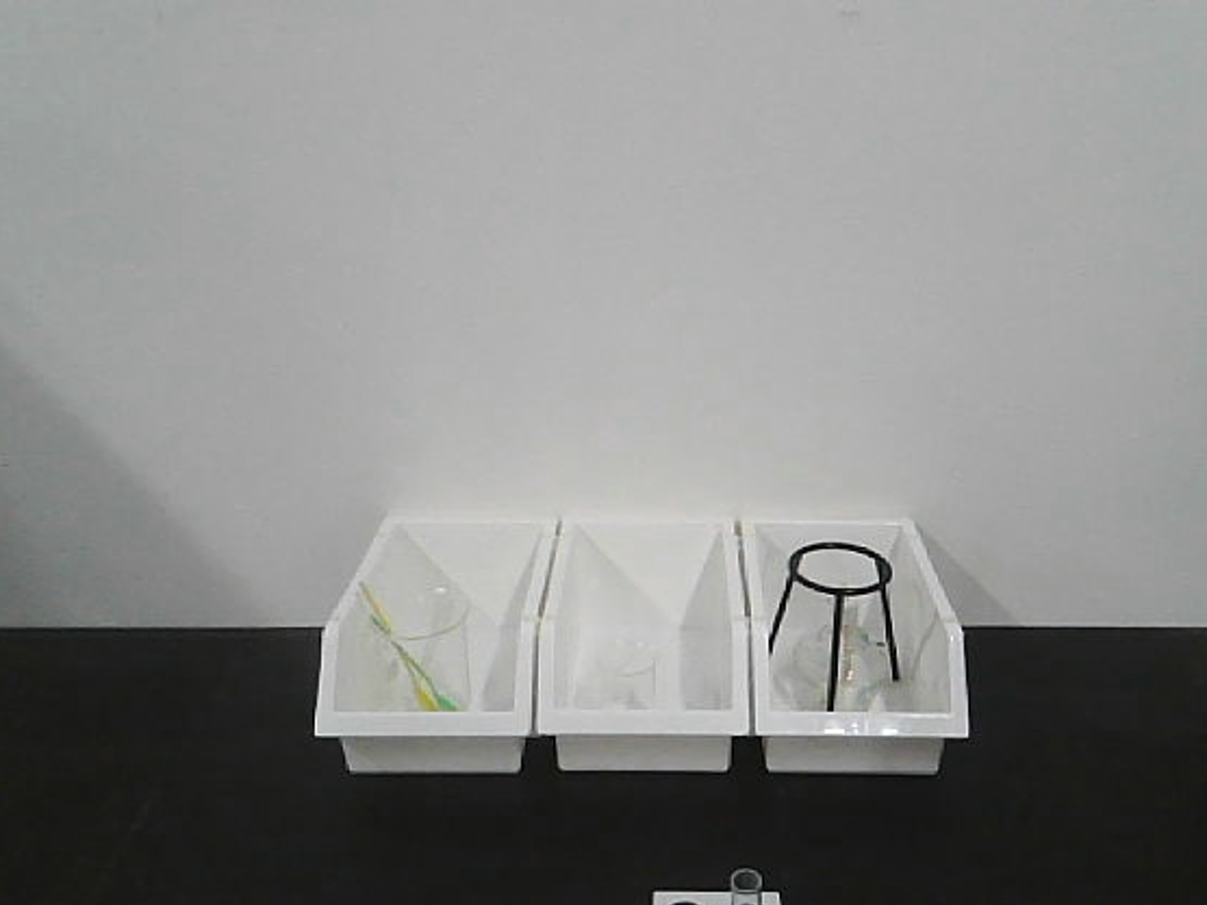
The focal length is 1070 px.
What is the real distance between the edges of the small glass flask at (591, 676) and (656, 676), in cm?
5.7
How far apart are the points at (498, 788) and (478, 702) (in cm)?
10.5
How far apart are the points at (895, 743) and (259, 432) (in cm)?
59.2
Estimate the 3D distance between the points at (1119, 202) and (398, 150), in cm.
57.1
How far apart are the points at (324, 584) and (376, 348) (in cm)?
23.6
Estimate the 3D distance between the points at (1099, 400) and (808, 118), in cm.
34.9
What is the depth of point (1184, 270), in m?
0.870
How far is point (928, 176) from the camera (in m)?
0.838
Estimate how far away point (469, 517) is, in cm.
95.0
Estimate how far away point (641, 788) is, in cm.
80.4
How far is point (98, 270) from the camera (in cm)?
86.7
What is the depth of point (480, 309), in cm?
87.8
